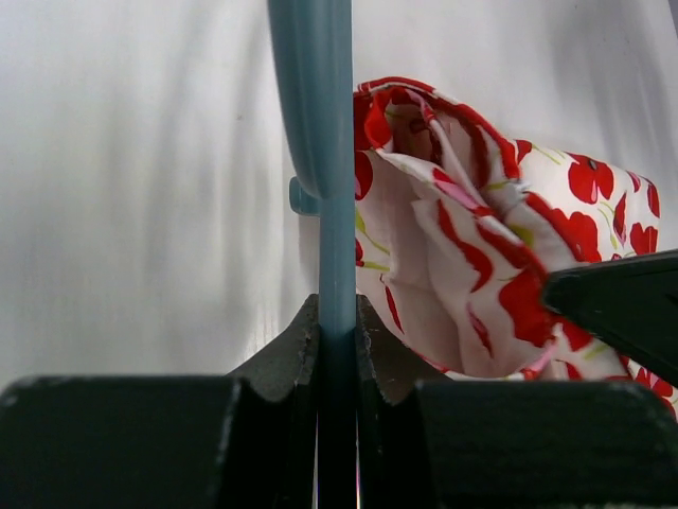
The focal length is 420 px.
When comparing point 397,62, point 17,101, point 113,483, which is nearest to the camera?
point 113,483

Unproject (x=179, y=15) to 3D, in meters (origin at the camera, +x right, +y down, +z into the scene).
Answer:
(-0.073, -0.109, 0.185)

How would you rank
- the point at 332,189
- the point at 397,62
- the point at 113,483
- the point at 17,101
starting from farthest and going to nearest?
the point at 397,62 > the point at 17,101 > the point at 332,189 > the point at 113,483

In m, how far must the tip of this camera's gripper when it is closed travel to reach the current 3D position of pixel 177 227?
0.07

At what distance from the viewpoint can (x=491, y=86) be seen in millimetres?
304

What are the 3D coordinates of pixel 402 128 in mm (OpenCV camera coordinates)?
(38, -78, 253)

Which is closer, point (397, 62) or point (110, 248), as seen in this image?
point (110, 248)

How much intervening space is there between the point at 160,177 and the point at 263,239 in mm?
49

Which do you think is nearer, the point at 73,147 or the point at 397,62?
the point at 73,147

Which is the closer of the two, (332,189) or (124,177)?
(332,189)

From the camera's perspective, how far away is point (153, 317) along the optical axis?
0.15m

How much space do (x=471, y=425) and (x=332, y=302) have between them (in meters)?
0.07

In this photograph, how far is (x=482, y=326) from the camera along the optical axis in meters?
0.23

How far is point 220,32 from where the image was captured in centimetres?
19.4

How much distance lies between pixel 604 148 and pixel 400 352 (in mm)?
387

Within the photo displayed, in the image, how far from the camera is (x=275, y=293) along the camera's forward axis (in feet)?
0.60

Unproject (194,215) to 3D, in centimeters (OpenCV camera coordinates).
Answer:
(-6.1, -1.6, 17.0)

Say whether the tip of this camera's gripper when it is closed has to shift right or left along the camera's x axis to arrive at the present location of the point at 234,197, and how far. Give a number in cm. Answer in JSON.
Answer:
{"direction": "left", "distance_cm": 4.5}

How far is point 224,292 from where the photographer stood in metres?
0.17

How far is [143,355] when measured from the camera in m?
0.15

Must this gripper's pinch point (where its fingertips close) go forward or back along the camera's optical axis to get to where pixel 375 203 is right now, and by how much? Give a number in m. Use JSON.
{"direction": "forward", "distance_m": 0.084}

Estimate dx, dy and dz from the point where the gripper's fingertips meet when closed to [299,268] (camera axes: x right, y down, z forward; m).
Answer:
(-0.018, -0.011, 0.041)

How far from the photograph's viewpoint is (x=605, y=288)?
0.12 meters

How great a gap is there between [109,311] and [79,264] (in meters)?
0.02

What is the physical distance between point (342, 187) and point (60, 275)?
0.11 metres

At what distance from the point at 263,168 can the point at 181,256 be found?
0.06m

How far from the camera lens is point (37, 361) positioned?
134 millimetres
